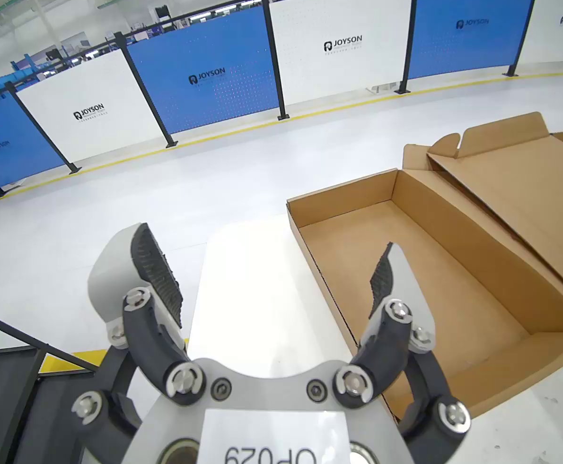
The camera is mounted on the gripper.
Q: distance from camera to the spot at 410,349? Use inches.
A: 3.2 in.
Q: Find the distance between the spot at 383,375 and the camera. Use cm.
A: I'd say 6.6 cm.
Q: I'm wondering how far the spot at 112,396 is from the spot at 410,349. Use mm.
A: Close to 101 mm.
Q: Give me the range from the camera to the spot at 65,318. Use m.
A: That's 1.181 m.
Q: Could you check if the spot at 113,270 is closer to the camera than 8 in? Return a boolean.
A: True
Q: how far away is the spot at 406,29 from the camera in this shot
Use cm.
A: 213.3 cm from the camera.
